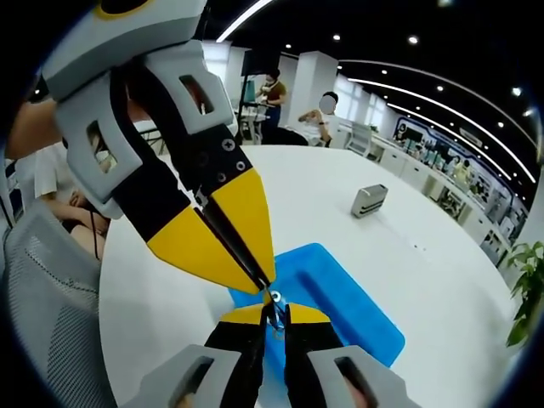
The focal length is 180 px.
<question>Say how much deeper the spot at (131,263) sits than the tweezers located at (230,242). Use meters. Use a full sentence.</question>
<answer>Behind the tweezers located at (230,242), at a greater camera distance, sits the spot at (131,263), by 0.124m.</answer>
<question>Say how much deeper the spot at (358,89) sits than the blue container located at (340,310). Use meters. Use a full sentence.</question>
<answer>Behind the blue container located at (340,310), at a greater camera distance, sits the spot at (358,89), by 3.484m.</answer>
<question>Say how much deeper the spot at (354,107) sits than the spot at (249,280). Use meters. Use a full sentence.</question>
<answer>Behind the spot at (249,280), at a greater camera distance, sits the spot at (354,107), by 3.873m.</answer>
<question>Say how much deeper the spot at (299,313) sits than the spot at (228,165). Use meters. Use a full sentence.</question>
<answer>Behind the spot at (228,165), at a greater camera distance, sits the spot at (299,313), by 0.025m.</answer>
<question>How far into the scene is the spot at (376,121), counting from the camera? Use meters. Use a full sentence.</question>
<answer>The spot at (376,121) lies at roughly 4.344m from the camera.</answer>
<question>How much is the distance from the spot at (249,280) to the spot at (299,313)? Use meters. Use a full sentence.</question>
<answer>The straight-line distance between the spot at (249,280) and the spot at (299,313) is 0.040m.</answer>
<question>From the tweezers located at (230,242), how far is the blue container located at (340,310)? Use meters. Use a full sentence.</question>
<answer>Between the tweezers located at (230,242) and the blue container located at (340,310), the distance is 0.184m.</answer>
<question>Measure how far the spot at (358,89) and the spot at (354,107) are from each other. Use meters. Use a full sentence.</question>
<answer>The spot at (354,107) lies at a distance from the spot at (358,89) of about 0.584m.</answer>
